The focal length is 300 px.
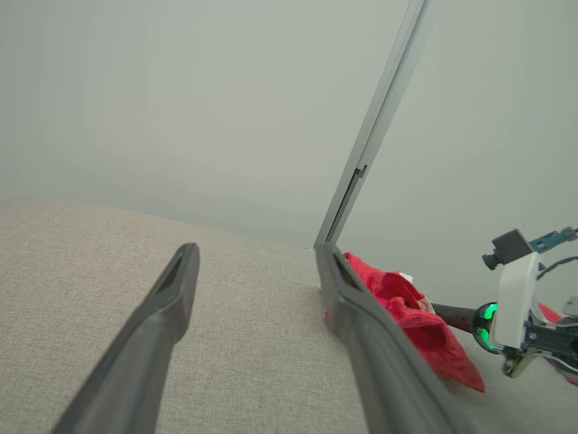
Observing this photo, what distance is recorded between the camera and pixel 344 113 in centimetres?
73.4

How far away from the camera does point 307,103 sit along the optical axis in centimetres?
71.1

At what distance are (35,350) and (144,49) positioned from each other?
63.1cm

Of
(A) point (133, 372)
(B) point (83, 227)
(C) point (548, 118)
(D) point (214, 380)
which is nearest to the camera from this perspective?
(A) point (133, 372)

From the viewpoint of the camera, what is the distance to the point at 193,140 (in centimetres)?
70.3

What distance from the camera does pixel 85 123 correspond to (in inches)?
25.50

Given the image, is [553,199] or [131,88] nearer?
[131,88]

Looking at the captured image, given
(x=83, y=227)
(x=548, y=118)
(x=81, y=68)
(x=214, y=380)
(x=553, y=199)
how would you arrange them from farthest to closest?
(x=553, y=199), (x=548, y=118), (x=81, y=68), (x=83, y=227), (x=214, y=380)

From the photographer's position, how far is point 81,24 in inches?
22.68

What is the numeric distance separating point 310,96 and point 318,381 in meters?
0.620

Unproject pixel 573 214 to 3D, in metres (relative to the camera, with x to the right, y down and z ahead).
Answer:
(0.861, -0.008, 0.932)

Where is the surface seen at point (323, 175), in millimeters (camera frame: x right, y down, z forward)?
(86, -107, 786)

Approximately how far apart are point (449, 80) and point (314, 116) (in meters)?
0.335

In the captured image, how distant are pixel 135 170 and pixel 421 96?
2.372ft

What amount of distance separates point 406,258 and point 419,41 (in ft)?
1.902

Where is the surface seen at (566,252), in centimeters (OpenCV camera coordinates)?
(84.4, 10.9, 93.1)

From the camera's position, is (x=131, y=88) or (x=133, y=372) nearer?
(x=133, y=372)

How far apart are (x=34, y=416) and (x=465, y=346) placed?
1.488ft

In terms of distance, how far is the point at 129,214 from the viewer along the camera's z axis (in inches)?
18.05

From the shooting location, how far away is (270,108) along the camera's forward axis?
703 mm

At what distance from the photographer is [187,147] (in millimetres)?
706

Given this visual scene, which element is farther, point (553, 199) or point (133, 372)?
point (553, 199)

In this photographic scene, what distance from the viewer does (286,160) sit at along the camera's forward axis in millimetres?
756
